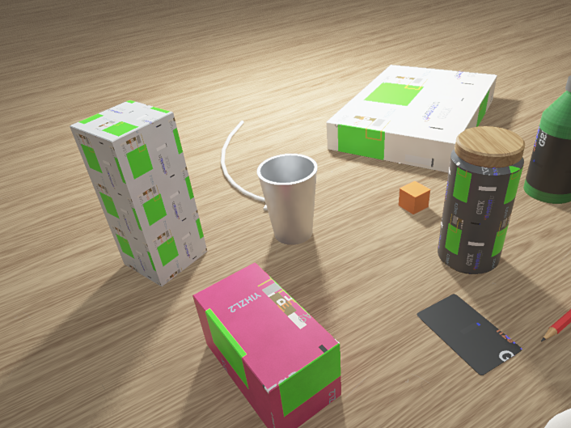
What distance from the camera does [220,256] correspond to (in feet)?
1.864

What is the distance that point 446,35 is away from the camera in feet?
4.110

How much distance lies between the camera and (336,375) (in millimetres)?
378

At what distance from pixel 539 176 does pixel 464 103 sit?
218 mm

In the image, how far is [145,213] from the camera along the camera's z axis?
0.478m

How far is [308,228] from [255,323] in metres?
0.207

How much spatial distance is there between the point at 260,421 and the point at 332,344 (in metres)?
0.099

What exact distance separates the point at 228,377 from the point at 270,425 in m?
0.073

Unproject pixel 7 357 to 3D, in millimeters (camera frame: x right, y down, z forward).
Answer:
(-286, 147, 468)

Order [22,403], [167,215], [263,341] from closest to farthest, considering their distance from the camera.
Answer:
[263,341]
[22,403]
[167,215]

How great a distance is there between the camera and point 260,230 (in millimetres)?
604

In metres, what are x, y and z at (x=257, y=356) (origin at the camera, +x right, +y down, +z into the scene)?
(-0.022, 0.112, 0.354)

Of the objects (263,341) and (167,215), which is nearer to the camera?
(263,341)

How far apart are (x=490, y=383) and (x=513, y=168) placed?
0.645 ft

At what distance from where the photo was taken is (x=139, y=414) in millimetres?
402

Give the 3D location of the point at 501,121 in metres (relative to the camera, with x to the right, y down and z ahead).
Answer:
(0.384, -0.163, 0.799)

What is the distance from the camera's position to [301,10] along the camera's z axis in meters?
1.664

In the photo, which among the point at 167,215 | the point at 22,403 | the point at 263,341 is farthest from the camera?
the point at 167,215

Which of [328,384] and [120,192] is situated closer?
[328,384]

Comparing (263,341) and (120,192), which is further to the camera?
(120,192)

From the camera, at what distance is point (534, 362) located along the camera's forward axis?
0.409 m

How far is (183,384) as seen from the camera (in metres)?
0.423

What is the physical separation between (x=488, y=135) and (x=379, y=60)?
750 millimetres
